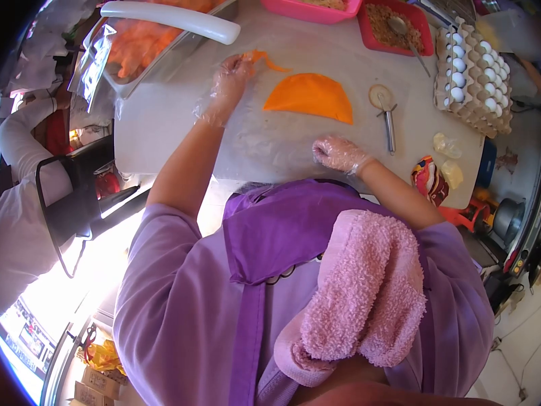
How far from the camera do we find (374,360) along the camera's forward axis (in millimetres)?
95

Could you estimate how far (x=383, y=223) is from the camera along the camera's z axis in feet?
0.365

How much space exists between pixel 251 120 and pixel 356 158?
9.64 inches

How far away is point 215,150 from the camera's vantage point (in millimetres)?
353

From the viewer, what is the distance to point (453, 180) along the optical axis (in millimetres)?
444

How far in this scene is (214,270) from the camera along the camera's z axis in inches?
7.42

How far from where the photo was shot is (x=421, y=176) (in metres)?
0.469

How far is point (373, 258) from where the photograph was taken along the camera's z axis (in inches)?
4.17

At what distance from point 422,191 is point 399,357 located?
54.3cm

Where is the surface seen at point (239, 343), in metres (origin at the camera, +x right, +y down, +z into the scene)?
(-0.026, 0.107, 0.132)

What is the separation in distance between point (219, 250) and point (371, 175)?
0.303 m

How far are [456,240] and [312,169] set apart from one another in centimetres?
35.3

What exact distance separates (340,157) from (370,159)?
0.061 meters

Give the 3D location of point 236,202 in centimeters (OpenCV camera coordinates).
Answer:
(-8.2, -0.1, 49.4)

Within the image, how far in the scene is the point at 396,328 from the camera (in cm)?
10.0

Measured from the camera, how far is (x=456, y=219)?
0.898 metres

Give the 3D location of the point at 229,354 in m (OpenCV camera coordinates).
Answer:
(-0.034, 0.115, 0.126)
